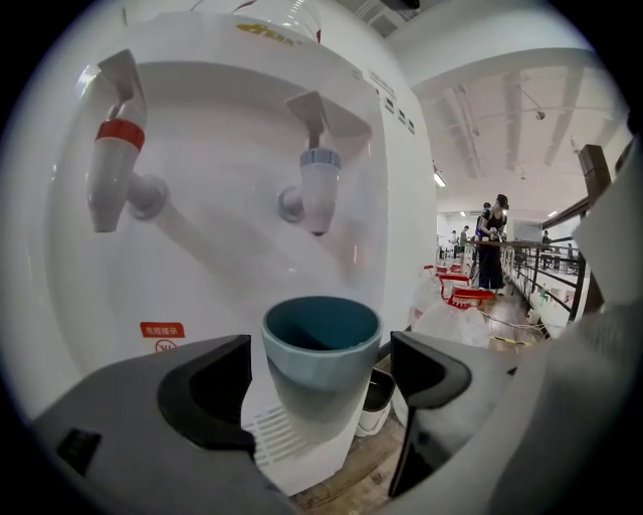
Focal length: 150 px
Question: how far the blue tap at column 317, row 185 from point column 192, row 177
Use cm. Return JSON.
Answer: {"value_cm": 9.4}

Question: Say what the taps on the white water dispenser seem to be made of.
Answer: Plastic

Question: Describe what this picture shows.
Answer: A gripper is around a blue-grey cup below the two taps of a white water dispenser, with people and a railing in the bright room behind.

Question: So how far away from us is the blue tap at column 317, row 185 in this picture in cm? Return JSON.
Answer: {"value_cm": 8.2}

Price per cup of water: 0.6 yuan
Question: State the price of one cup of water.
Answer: 0.6 yuan

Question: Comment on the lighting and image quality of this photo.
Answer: The scene is brightly lit, with strong fisheye distortion and dark corners.

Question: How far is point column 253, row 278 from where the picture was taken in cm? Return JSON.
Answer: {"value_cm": 11.9}

